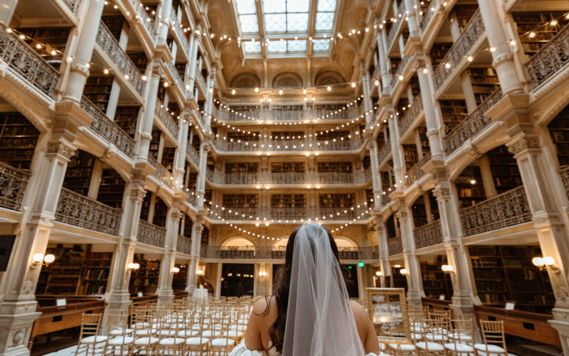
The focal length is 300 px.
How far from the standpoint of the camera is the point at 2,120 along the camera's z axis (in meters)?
6.82

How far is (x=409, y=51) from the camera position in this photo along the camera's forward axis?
10875 millimetres

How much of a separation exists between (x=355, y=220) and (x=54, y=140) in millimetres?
14859

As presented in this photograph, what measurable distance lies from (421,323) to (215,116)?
1643cm

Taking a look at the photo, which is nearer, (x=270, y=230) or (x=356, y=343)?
(x=356, y=343)

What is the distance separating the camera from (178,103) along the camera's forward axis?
13.3m

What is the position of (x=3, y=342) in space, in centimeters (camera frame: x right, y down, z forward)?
(-445, 260, 481)

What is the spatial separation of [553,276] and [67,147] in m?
9.35

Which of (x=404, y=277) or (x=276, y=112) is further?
(x=276, y=112)

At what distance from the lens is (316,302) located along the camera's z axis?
5.41 ft

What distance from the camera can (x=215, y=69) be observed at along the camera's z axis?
18562mm

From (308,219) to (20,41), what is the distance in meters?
14.6

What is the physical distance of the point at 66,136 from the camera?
6.07 meters

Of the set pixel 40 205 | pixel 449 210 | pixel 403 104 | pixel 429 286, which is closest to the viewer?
pixel 40 205

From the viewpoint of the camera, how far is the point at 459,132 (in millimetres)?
8367

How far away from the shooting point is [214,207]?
18.5 m

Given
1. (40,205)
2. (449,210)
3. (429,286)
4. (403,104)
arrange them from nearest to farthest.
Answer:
1. (40,205)
2. (449,210)
3. (429,286)
4. (403,104)

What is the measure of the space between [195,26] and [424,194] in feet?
44.0

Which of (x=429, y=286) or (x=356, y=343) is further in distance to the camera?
(x=429, y=286)

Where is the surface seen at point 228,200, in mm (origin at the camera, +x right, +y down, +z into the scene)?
(-3589, 1415, 19375)

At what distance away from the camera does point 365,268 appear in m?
17.5

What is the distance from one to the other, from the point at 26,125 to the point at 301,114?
15.4 m

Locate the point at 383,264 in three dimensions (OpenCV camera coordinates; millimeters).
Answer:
(4612, 4034, 14141)
